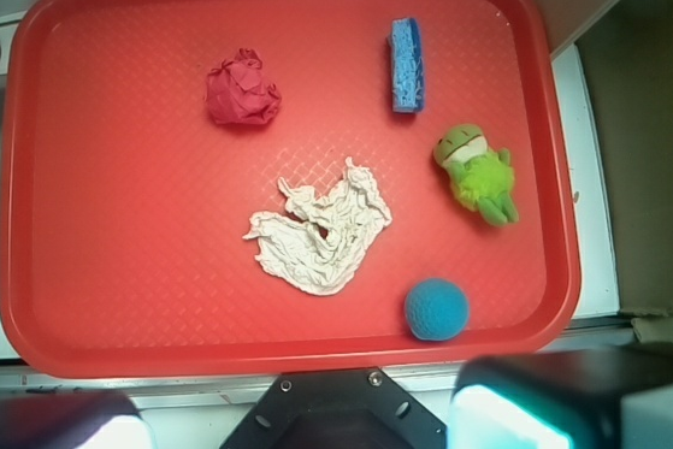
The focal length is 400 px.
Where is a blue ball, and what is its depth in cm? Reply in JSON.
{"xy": [436, 303], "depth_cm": 25.4}
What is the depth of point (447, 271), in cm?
29.1
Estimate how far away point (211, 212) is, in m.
0.289
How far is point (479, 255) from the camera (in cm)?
29.3
